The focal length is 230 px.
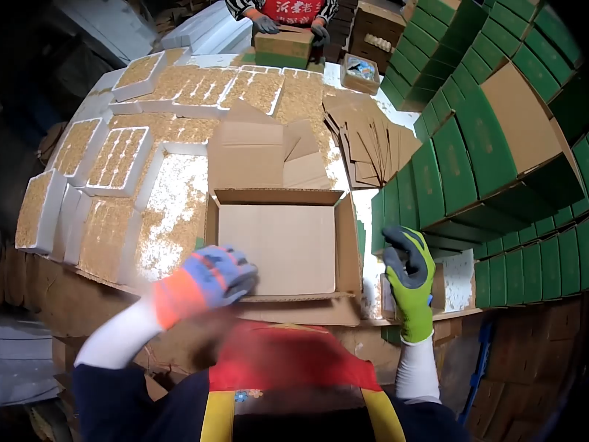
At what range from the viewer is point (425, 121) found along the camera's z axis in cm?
79.7

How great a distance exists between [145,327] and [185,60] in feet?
4.050

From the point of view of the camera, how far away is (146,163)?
603 mm

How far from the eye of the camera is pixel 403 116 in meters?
0.907

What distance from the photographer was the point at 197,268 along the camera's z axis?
0.275m

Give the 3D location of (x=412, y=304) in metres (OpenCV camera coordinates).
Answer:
(0.169, 0.119, 0.275)

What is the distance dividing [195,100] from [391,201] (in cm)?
69.5

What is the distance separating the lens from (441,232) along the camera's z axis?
0.406 metres

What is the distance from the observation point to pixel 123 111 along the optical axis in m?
0.654

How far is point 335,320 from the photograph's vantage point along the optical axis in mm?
509

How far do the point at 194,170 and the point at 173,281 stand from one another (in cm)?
54.2

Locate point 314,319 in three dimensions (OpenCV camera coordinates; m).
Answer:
(0.049, 0.235, 0.505)

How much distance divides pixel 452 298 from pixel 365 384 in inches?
27.51

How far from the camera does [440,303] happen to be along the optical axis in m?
0.540

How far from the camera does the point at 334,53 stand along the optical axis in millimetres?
1681

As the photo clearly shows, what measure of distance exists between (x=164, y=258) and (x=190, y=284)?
42.8 centimetres

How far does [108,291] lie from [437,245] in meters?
2.013

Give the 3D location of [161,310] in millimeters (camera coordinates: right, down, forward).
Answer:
(-169, 115, 236)
